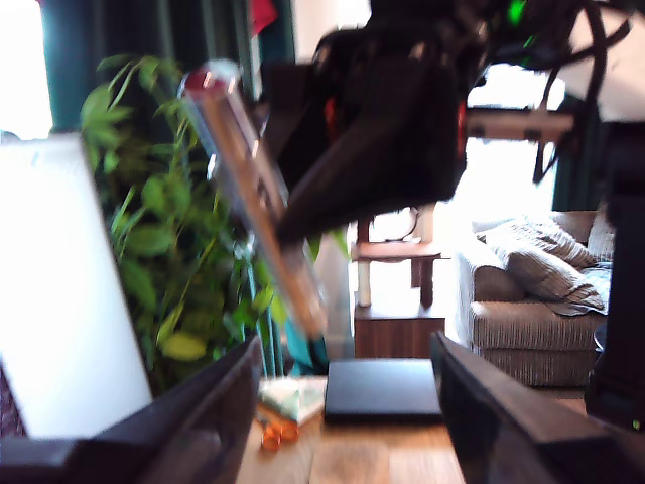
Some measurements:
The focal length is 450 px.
What distance separates the flat black case seen at (382,388) from the camera? In centimetres, please. Roughly is fine.
About 74 cm.
Tell me if the surface at (304,396) is beyond 41 cm from the camera. Write 1 for yes and 0 for no.
1
Is the surface at (358,200) more than 9 cm from where the picture was taken? Write 1 for yes and 0 for no.
1
Find how much deeper the surface at (539,250) is than the surface at (161,303) in this image. In centimetres, please. Roughly is fine.
166 cm.
How far off is the surface at (539,250) from the surface at (304,396)? In centimetres, please. Roughly is fine.
The distance is about 190 cm.
Which is farther away in this picture, the surface at (24,283) or the surface at (201,305)?
The surface at (201,305) is further.
Guess how far the surface at (90,214) is from the lens. In centimetres, please. Roughly is fine.
It's roughly 46 cm from the lens.
